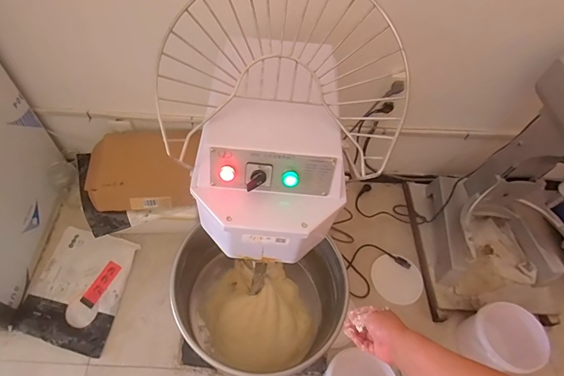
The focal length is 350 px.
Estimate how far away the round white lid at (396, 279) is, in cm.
127.4
